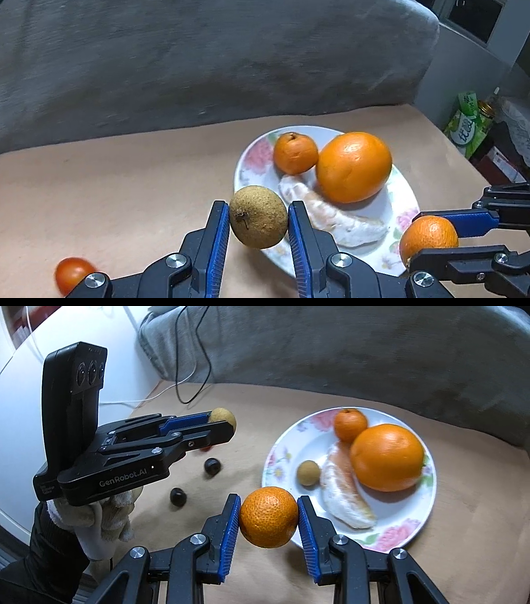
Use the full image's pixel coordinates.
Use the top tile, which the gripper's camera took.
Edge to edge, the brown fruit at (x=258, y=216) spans 25 millimetres.
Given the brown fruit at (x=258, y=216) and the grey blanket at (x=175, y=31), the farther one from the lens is the grey blanket.
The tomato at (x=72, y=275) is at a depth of 125 millimetres.
